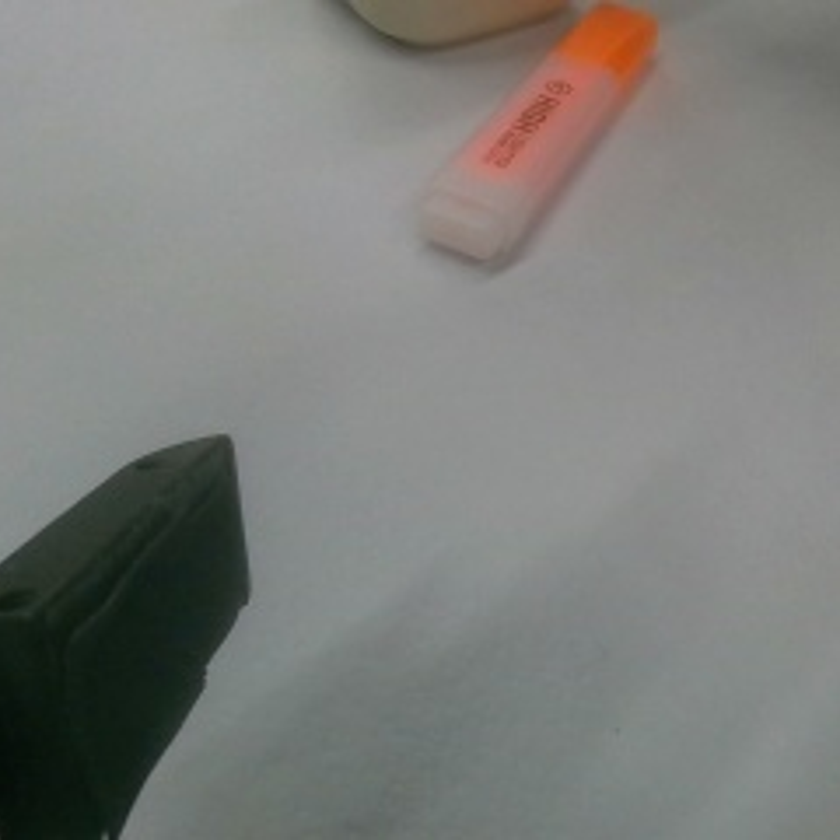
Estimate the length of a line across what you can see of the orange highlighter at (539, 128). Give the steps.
True size ≈ 2.3 cm
Edges: (509, 101), (575, 160)
Size in pixels = √((575 − 509)² + (160 − 101)²) = 89 px
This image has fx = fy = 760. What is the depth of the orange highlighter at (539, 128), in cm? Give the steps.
Depth = focal length × true size / size in pixels = 760 × 2.3 / 89 = 19.6 cm
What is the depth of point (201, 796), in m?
0.112
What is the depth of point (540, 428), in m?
0.156
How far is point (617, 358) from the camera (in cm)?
16.9
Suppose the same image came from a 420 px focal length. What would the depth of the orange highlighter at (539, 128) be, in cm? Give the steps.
Depth = focal length × true size / size in pixels = 420 × 2.3 / 89 = 10.9 cm
